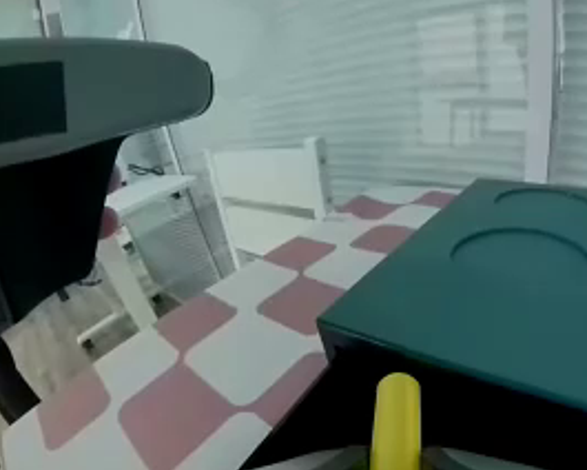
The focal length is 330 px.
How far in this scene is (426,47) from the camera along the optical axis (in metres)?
0.422

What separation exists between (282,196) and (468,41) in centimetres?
37.4

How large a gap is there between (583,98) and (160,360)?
0.521 m

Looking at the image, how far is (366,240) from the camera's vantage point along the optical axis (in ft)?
1.198

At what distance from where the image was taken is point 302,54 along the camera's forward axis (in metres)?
0.588

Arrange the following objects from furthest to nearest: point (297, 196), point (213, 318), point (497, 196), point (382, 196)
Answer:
point (297, 196) > point (382, 196) > point (213, 318) > point (497, 196)

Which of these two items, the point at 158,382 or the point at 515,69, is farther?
the point at 515,69

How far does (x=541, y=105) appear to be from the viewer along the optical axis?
1.070 feet

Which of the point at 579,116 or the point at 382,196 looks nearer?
the point at 579,116

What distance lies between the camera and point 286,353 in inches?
9.10

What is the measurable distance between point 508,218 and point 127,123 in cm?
20.4

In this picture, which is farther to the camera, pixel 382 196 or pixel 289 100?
pixel 289 100

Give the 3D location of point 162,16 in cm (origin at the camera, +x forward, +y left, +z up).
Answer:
(86.3, 37.4, 57.7)

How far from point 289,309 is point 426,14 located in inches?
16.66

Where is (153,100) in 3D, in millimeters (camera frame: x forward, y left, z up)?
(101, 42, 39)

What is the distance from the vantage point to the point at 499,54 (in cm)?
35.1

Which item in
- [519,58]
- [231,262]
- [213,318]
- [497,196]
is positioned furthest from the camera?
[231,262]

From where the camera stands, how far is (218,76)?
787 millimetres

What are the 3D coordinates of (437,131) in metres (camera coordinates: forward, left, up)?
(0.461, -0.204, 0.160)

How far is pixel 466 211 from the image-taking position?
210mm

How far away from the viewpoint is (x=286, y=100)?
66.5cm

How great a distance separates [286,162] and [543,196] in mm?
408

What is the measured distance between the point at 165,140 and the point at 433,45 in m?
0.931
